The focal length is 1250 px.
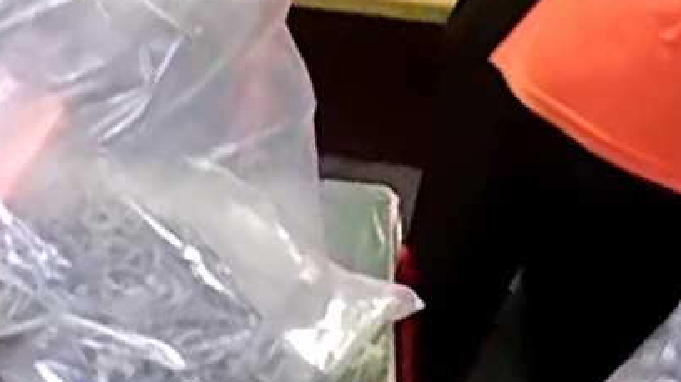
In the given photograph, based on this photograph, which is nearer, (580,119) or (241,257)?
(241,257)

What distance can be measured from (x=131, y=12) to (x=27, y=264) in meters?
0.118

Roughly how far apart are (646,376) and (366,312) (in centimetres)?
28.7

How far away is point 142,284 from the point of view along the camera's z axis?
585 millimetres

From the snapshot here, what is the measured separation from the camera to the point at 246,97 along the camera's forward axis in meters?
0.626

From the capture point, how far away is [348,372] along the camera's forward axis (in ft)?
2.158

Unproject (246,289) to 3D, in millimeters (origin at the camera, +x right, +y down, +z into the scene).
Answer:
(-48, 50, 639)

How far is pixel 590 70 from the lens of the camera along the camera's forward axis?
0.945 metres

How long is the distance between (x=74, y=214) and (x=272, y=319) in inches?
4.53

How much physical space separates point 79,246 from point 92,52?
104 millimetres

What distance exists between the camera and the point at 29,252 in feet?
1.750

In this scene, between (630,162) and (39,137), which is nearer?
(39,137)

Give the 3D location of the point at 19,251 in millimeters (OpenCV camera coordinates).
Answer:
(-138, 26, 533)

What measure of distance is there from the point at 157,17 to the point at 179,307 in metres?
0.139

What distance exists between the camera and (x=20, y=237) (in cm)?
53.2

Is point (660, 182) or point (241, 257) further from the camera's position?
point (660, 182)

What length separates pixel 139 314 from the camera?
578mm

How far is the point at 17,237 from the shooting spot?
53.2 cm

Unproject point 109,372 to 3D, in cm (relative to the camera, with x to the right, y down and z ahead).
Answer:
(-10.2, 8.0, 54.8)

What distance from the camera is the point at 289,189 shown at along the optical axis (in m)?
0.601

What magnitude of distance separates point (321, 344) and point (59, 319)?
0.451ft
